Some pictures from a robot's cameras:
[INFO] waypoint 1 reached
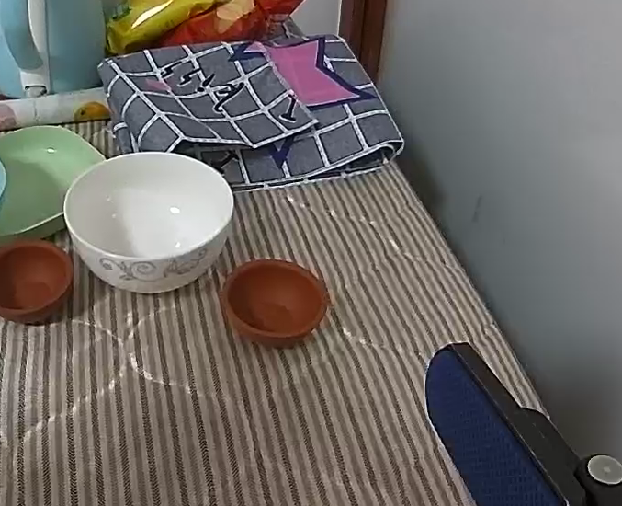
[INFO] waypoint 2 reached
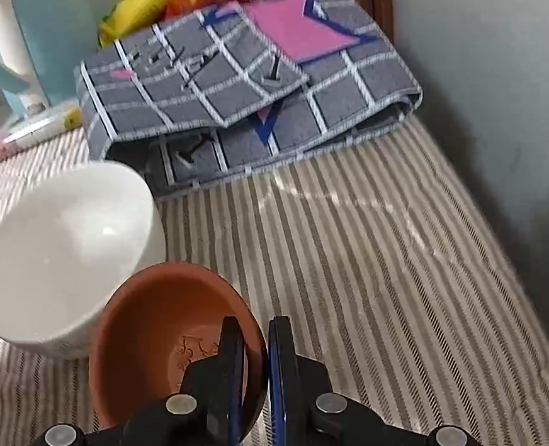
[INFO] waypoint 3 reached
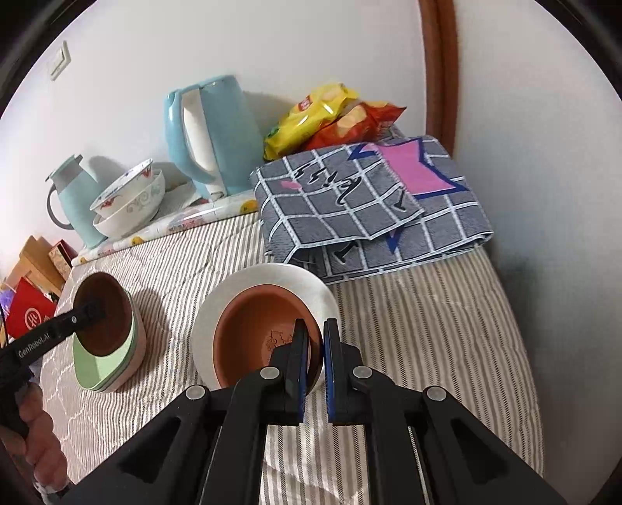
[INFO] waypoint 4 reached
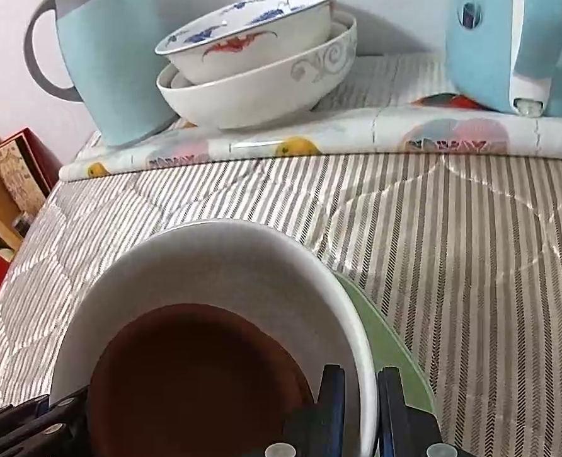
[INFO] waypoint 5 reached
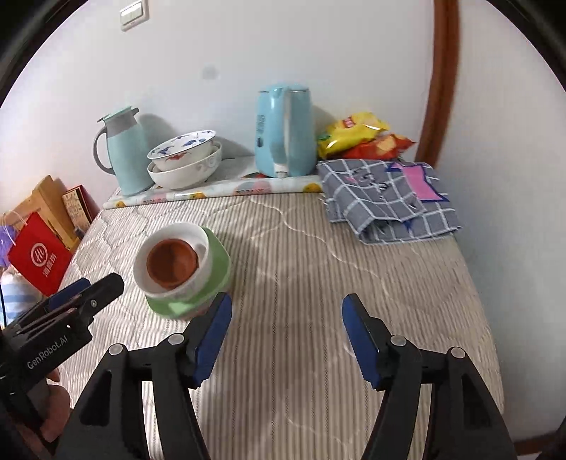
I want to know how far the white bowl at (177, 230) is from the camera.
29.2 centimetres
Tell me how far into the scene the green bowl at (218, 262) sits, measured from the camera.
27.9 centimetres
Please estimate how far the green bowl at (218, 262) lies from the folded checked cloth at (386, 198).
31.2 centimetres
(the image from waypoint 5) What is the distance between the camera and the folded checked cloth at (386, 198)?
37.4 centimetres
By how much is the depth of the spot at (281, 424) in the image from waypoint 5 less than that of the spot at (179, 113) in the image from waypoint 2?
7.9 centimetres
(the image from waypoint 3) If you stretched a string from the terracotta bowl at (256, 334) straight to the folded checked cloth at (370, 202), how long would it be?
19.7 centimetres
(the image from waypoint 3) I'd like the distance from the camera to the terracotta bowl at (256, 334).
14.0 centimetres
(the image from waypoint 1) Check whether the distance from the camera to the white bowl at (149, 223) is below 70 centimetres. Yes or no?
Yes
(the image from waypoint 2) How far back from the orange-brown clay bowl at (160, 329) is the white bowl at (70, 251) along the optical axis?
8.9 centimetres
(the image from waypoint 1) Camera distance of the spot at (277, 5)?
58.8 centimetres
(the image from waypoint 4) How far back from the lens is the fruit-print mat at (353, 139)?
29.0 centimetres
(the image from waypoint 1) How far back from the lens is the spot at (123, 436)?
32.0 centimetres
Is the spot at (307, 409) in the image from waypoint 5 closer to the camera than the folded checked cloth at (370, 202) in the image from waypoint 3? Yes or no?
Yes
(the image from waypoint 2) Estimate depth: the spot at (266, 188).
26.9 centimetres
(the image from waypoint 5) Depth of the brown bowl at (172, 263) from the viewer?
27.2 centimetres
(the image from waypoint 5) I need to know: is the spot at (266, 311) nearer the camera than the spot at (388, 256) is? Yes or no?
Yes
